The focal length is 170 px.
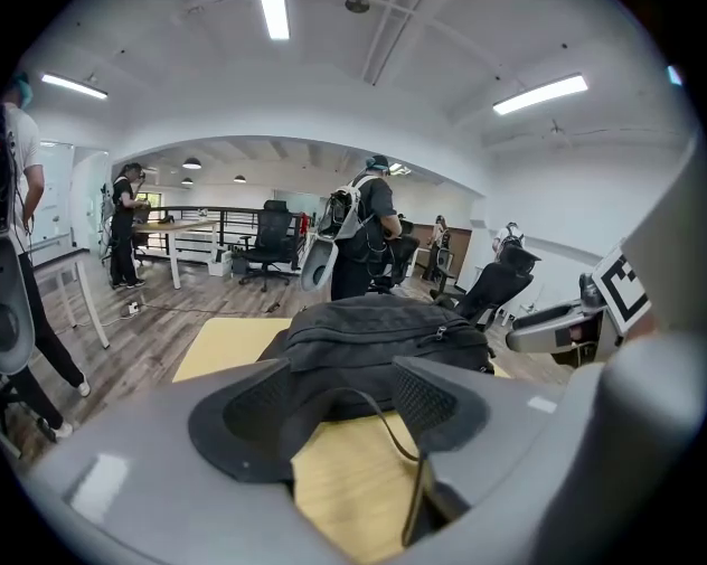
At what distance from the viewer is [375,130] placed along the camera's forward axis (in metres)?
2.15

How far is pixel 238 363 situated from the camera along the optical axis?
248 mm

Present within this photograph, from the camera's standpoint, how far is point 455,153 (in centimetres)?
246.1

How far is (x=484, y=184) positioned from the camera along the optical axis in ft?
8.92

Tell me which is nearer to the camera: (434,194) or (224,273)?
(224,273)

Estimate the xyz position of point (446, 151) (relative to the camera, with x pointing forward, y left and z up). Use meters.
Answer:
(2.428, -1.754, 2.413)

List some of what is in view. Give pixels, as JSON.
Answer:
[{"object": "backpack", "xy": [374, 331]}, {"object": "thin strap", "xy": [374, 404]}]

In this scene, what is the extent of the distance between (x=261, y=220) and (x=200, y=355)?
242.6cm

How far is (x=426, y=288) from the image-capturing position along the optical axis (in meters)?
3.44

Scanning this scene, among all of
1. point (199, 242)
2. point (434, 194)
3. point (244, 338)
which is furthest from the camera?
point (434, 194)

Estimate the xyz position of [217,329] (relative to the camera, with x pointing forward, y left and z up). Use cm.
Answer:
(29.9, 29.4, -10.4)

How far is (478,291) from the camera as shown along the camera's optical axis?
1122 millimetres

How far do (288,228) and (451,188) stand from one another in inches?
175.15

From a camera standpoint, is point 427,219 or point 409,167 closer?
point 409,167

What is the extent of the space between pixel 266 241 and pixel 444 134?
365.7 centimetres

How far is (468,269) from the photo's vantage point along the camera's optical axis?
3.45 meters

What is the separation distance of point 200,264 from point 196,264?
9.2 cm

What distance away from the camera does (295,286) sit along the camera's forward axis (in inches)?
92.42
